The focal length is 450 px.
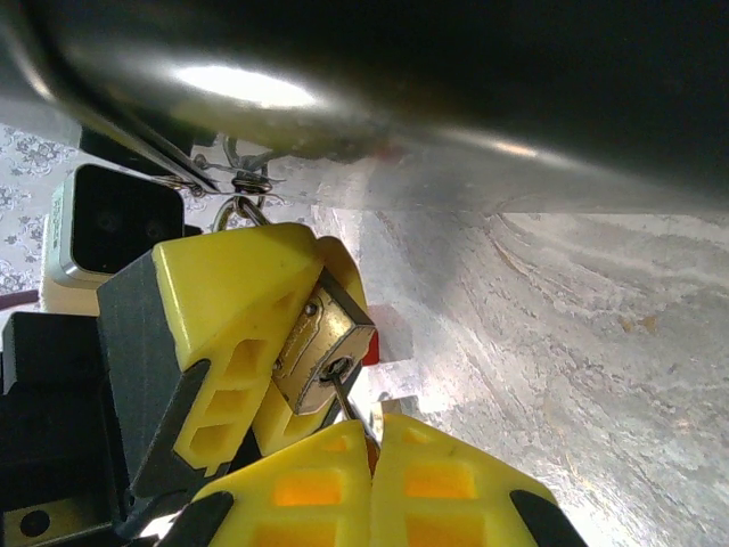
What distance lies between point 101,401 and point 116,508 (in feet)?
0.099

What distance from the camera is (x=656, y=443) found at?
111mm

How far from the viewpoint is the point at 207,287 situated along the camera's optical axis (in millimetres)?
101

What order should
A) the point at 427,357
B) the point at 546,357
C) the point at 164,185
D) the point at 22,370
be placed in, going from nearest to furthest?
the point at 22,370, the point at 546,357, the point at 164,185, the point at 427,357

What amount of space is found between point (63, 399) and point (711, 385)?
16.2 cm

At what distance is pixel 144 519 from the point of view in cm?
10.9

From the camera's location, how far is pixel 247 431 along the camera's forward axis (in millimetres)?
128

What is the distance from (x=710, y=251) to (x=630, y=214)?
22mm

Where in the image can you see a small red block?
(371, 351)

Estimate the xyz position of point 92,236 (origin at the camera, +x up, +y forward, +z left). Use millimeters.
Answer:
(13, 155, 96)

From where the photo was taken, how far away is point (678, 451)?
105mm

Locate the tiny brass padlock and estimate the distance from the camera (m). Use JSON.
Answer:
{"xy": [325, 342], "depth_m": 0.103}

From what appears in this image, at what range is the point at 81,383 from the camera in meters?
0.127

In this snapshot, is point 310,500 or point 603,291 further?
point 603,291

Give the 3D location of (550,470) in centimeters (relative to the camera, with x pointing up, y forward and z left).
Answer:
(-6.8, 15.3, -6.4)

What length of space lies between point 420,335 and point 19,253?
60.6 centimetres

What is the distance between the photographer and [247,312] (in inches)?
3.83

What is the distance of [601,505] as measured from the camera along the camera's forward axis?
0.431 feet

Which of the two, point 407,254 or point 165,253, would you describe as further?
point 407,254
